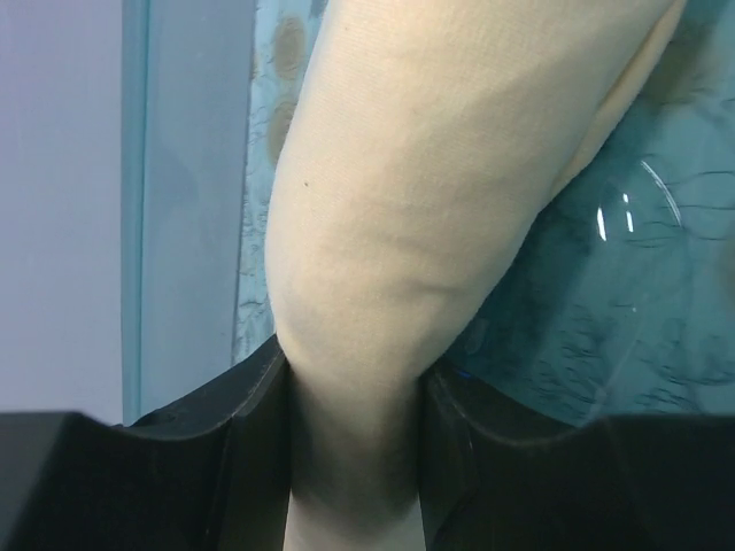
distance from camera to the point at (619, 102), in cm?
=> 10.0cm
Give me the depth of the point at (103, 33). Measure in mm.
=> 217mm
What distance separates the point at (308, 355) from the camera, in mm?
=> 108mm
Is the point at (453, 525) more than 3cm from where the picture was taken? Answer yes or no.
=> yes
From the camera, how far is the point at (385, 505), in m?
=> 0.120m
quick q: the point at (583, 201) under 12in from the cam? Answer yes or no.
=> yes
